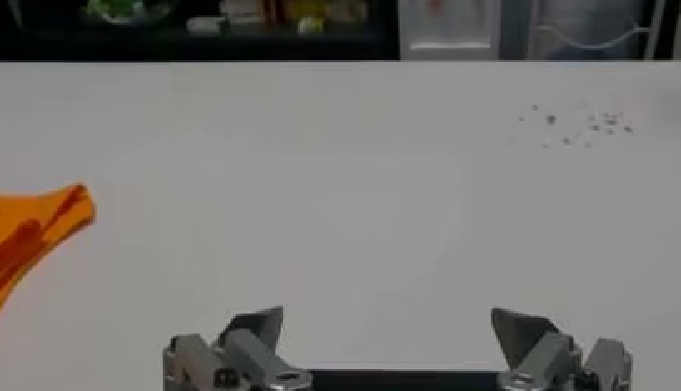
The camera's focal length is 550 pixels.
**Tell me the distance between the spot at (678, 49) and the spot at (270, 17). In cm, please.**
Somewhere around 139.4 centimetres.

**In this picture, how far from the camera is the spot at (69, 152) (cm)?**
It's about 58.0 centimetres away.

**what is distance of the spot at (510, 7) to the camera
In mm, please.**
Somewhere near 1816 millimetres.

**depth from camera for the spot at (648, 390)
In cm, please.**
Around 28.4 centimetres.

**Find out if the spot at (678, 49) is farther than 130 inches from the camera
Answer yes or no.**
No.

